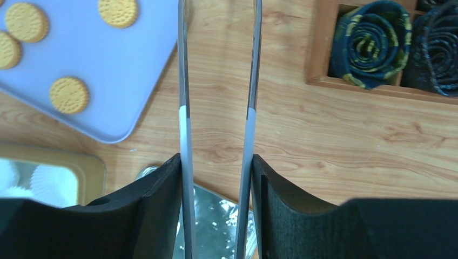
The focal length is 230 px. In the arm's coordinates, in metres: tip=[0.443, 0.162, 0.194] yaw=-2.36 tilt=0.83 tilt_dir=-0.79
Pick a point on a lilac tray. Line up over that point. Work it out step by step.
Lilac tray: pixel (116, 58)
Going straight down, the gripper lands at: (223, 137)
Error right in the image ≈ -0.140 m
Error up in the image ≈ 0.106 m
Image right, in the arm's axes = (cos(yaw), sin(yaw)) = (cos(-2.36), sin(-2.36)) = (-0.710, -0.704)
Image up, in the arm's axes = (-sin(yaw), cos(yaw)) = (0.704, -0.710)
Move = error right * image right + error up * image up = -0.140 * (-0.710, -0.704) + 0.106 * (0.704, -0.710) = (0.174, 0.023) m
New position = tip + move = (0.443, 0.162) + (0.174, 0.023) = (0.617, 0.185) m
Length of the move = sqrt(0.174^2 + 0.023^2) = 0.176 m
Lined up before the move (within 0.02 m)? 0.176 >= 0.02, so no
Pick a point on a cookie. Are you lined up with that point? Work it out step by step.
Cookie: pixel (69, 93)
Going straight down, the gripper lands at: (223, 137)
Error right in the image ≈ -0.200 m
Error up in the image ≈ 0.059 m
Image right, in the arm's axes = (cos(yaw), sin(yaw)) = (cos(-2.36), sin(-2.36)) = (-0.710, -0.704)
Image up, in the arm's axes = (-sin(yaw), cos(yaw)) = (0.704, -0.710)
Move = error right * image right + error up * image up = -0.200 * (-0.710, -0.704) + 0.059 * (0.704, -0.710) = (0.184, 0.099) m
New position = tip + move = (0.443, 0.162) + (0.184, 0.099) = (0.627, 0.261) m
Length of the move = sqrt(0.184^2 + 0.099^2) = 0.209 m
Lined up (within 0.02 m)? 0.209 >= 0.02, so no
